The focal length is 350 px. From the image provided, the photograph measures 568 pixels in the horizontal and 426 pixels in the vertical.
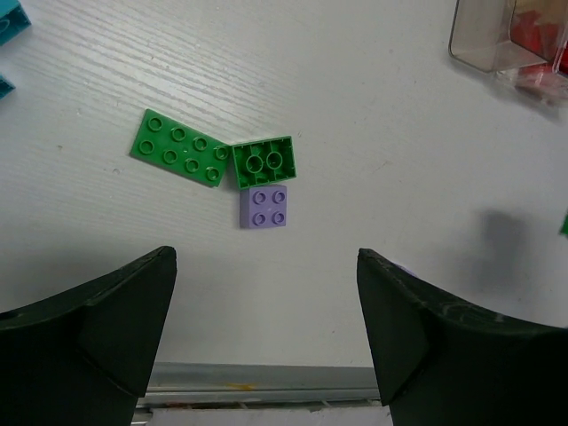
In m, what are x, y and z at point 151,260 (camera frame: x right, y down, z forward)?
(-0.045, 0.016, 0.124)

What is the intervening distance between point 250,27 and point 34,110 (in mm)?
154

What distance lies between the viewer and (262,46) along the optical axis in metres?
0.260

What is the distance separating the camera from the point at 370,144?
1.057ft

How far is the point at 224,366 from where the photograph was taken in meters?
0.292

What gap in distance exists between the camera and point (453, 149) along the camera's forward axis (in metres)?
0.375

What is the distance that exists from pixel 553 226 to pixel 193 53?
1.781 feet

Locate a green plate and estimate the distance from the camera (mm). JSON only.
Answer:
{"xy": [180, 146], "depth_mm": 236}

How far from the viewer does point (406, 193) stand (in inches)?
13.93

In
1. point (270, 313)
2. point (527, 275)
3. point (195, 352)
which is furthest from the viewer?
point (527, 275)

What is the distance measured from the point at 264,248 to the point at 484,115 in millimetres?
301

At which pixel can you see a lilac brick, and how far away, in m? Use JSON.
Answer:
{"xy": [267, 205], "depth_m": 0.262}

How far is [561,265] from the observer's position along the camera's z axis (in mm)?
529

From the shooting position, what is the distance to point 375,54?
12.15 inches

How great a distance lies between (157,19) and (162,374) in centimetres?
25.6

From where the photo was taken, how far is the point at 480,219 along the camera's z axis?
41.8 centimetres

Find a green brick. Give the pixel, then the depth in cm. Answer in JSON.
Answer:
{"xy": [263, 161], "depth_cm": 25.6}

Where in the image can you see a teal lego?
[9, 18]

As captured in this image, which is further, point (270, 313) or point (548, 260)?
point (548, 260)

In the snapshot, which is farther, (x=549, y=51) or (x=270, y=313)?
(x=549, y=51)

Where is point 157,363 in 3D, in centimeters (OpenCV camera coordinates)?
(-9.1, 11.2, 26.4)
